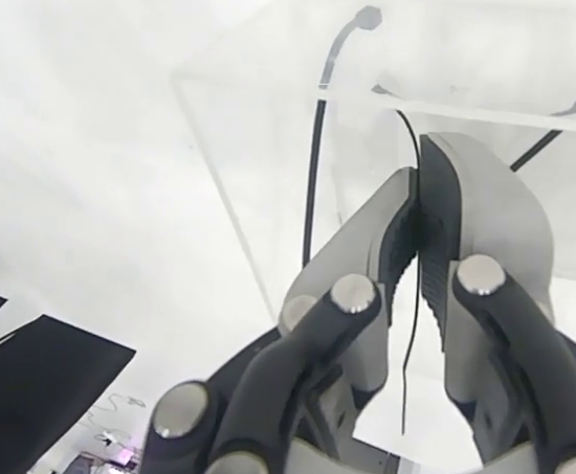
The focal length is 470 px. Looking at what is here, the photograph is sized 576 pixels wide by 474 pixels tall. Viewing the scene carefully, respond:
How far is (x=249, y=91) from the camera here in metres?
0.140

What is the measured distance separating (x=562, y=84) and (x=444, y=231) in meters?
0.044

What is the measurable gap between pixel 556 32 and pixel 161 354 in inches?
12.66

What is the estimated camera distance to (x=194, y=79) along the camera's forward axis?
0.148 m

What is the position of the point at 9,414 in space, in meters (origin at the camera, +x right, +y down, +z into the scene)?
(-0.358, 0.230, 0.820)

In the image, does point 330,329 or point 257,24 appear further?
point 257,24

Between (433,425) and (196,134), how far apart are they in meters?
0.196

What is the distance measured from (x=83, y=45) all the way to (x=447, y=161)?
4.87 inches

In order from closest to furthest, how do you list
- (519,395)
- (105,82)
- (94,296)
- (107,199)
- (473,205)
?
(519,395) → (473,205) → (105,82) → (107,199) → (94,296)

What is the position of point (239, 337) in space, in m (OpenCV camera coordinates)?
(-0.021, 0.051, 0.278)

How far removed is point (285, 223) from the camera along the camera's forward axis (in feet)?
0.593

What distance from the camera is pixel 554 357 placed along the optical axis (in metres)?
0.067

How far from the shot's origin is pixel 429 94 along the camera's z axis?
0.109m

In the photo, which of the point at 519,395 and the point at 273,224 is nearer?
the point at 519,395

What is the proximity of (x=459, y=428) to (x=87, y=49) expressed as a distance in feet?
0.770

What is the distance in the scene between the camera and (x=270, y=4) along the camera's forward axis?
11.5cm

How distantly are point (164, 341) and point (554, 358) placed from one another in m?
0.289

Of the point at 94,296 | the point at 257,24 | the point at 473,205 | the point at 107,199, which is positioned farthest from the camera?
the point at 94,296

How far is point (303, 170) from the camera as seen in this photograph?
15.4cm

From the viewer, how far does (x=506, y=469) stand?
0.061 m

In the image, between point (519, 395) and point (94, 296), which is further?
point (94, 296)

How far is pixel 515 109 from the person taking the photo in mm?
100

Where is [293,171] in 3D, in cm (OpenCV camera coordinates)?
(0.3, -2.2, 15.6)
